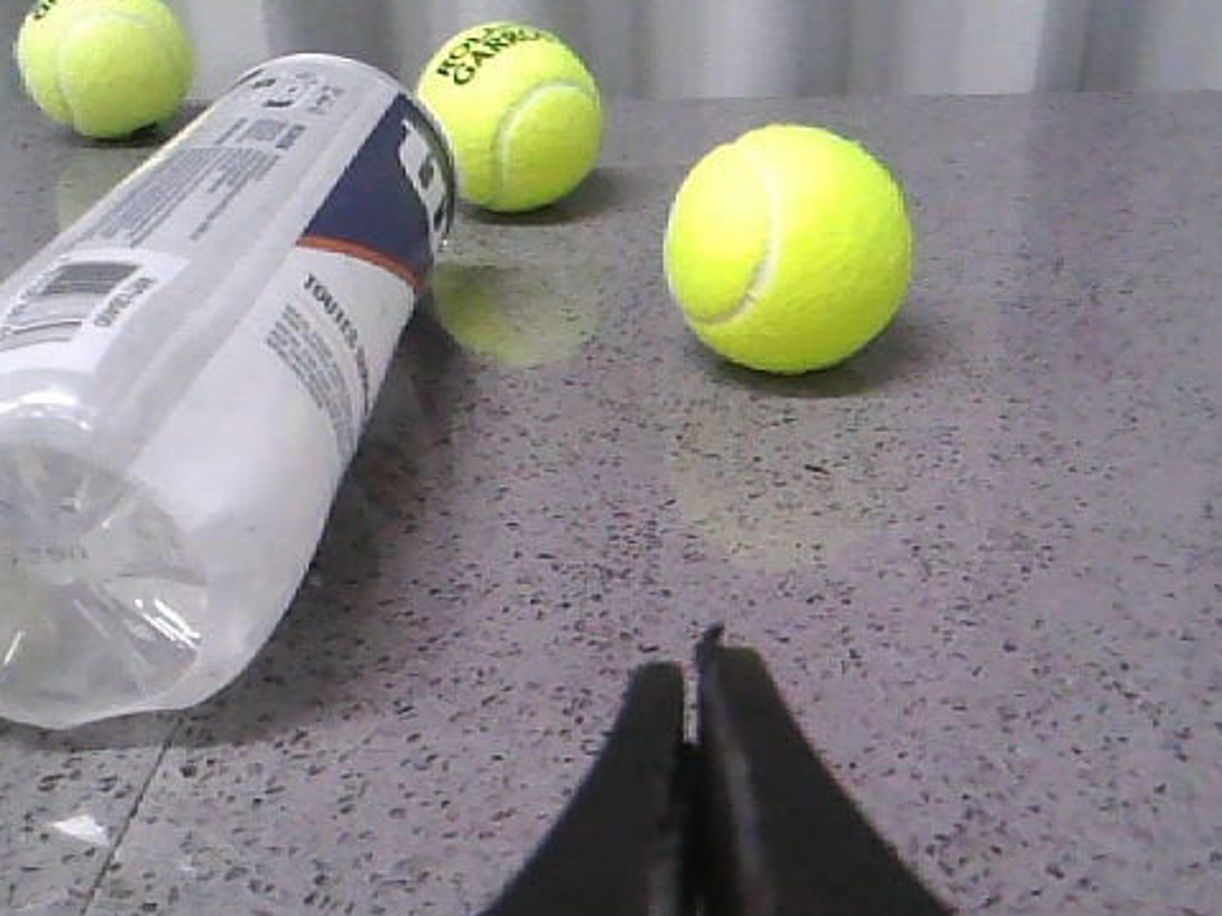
the ball real width: 65 mm
larger camera distance the ball or the can: the ball
